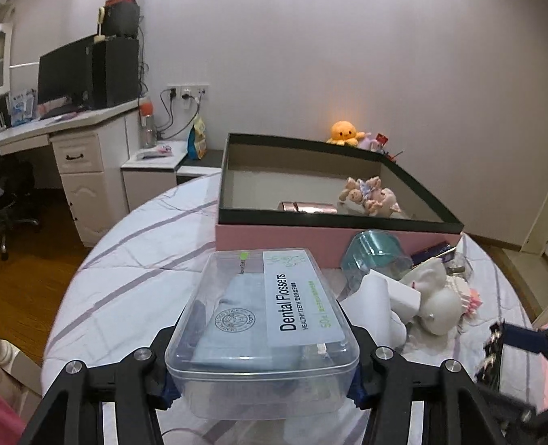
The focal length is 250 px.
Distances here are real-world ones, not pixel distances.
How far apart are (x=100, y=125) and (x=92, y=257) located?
0.946 m

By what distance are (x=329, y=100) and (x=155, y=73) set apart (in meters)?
0.994

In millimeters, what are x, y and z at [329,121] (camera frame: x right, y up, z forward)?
(324, 582, 1334)

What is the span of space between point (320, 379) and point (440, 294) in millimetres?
167

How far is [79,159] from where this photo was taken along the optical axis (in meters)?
0.835

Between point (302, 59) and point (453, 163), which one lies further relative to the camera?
point (453, 163)

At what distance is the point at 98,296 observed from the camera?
15.9 cm

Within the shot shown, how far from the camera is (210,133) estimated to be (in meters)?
1.354

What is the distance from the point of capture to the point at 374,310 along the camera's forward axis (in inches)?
5.50

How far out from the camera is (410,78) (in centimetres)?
115.5

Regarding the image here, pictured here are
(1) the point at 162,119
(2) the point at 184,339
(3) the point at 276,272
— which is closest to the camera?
(2) the point at 184,339

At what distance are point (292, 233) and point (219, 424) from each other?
5.96 inches

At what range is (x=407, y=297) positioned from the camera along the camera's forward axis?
0.166 meters

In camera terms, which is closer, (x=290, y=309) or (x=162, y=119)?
(x=290, y=309)

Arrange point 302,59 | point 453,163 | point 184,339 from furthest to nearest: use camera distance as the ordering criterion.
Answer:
point 453,163, point 302,59, point 184,339

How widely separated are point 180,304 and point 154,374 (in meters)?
0.113

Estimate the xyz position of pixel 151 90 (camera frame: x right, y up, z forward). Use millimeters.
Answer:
(-695, 783, 1177)

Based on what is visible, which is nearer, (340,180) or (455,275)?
(455,275)

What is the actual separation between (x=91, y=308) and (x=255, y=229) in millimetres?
150

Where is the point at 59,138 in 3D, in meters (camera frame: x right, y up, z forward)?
(-0.947, 0.405, 0.759)

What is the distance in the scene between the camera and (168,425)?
96 millimetres

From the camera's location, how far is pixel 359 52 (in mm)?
1098

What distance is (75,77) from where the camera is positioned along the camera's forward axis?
906 millimetres
